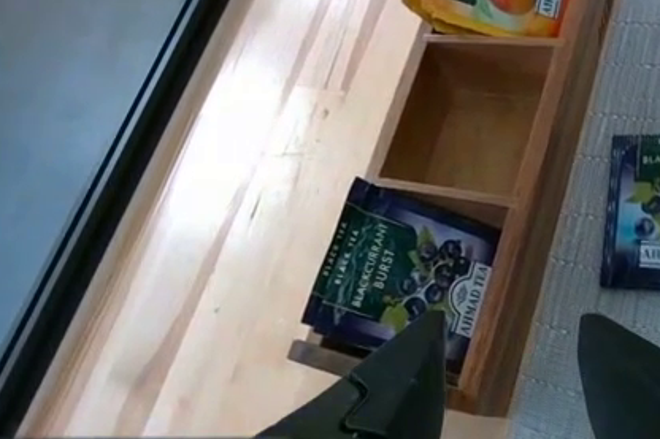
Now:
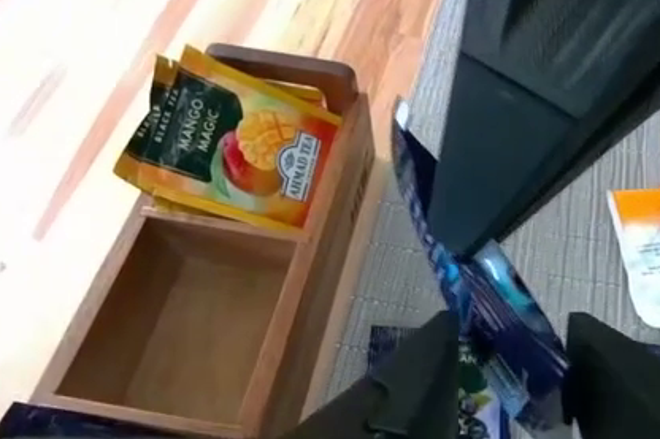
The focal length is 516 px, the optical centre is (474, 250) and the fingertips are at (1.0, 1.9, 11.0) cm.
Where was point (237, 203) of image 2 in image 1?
[498, 23]
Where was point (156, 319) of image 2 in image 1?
[436, 141]
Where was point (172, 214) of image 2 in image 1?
[447, 37]
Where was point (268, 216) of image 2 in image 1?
[525, 34]
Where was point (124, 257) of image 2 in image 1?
[413, 76]
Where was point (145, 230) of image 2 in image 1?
[426, 54]
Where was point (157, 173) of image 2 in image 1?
out of view
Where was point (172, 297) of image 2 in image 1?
[447, 124]
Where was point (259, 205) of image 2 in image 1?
[517, 24]
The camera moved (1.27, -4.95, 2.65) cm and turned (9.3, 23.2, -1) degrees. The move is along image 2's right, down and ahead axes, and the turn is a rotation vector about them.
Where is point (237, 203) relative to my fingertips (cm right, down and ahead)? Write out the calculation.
Match in image 1: (498, 23)
Lens distortion: small
With the camera's turn undone = (498, 23) rotated by (-9.3, -23.2, 1) degrees = (289, 106)
Disparity in y = 106 - 203 = -97 px
Pixels from centre = 106 - 250 = -144 px
Depth = (focal length · move down - pixels from centre · move ahead) / disparity = (516 · (-4.95) - (-144) · 2.65) / (-97) = (-2554.2 - (-381.6)) / (-97) = -2172.6 / (-97) = 22.4 cm
Right of the camera = (x - centre x) · depth / focal length = (237 - 474) · 22.4 / 516 = -10.3 cm
Down from the camera = (y - centre y) · depth / focal length = (203 - 250) · 22.4 / 516 = -2.0 cm
From the fingertips = (right, down, depth) - fingertips = (-10.3, -2.0, 22.4) - (1.0, 1.9, 11.0) = (-11.3, -3.9, 11.4) cm
Is that point where the fingertips would close? no
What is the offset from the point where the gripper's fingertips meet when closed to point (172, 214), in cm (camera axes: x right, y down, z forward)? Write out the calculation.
Match in image 1: (447, 37)
Lens distortion: small
With the camera's turn undone = (447, 37) rotated by (-9.3, -23.2, 1) degrees = (231, 111)
Disparity in y = 111 - 214 = -103 px
Pixels from centre = 111 - 250 = -139 px
Depth = (focal length · move down - pixels from centre · move ahead) / disparity = (516 · (-4.95) - (-139) · 2.65) / (-103) = (-2554.2 - (-368.35)) / (-103) = -2185.85 / (-103) = 21.2 cm
Right of the camera ≈ -12.6 cm
Down from the camera ≈ -1.5 cm
From the fingertips = (right, down, depth) - fingertips = (-12.6, -1.5, 21.2) - (1.0, 1.9, 11.0) = (-13.6, -3.4, 10.2) cm
Is that point where the fingertips would close? no
